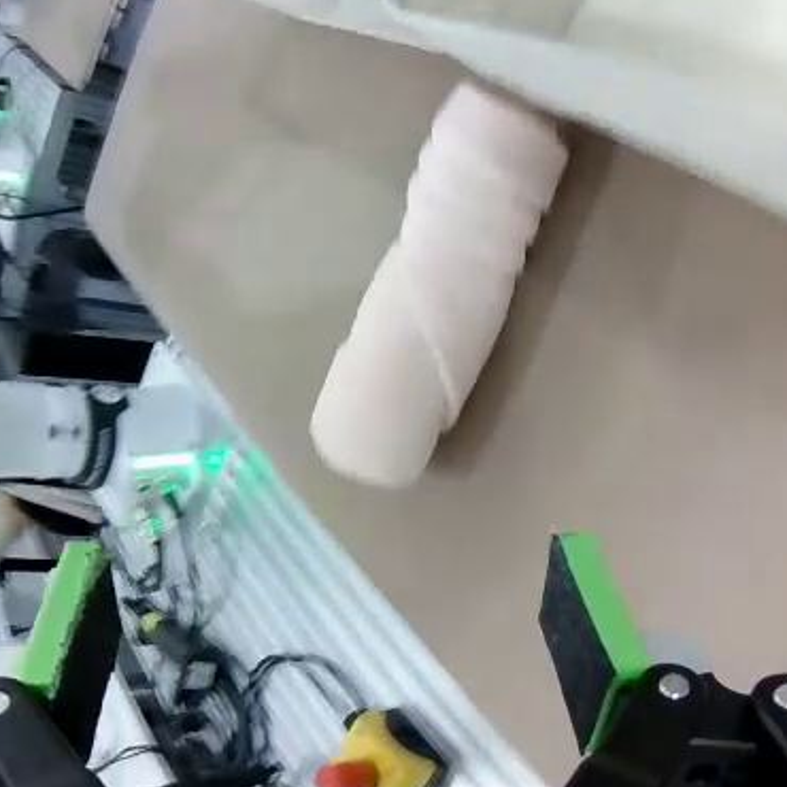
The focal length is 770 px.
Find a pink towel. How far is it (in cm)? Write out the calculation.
Position in the image: (437, 286)
Opposite edges: (360, 480), (516, 107)
Span in the image = √((516 - 360)² + (480 - 107)²) = 404 px
Actual span ≈ 20.9 cm
Distance = focal length × actual span / span in the image = 770 × 20.9 / 404 = 39.8 cm
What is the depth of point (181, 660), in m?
0.85
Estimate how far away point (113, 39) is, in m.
1.67
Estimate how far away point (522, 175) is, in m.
0.37
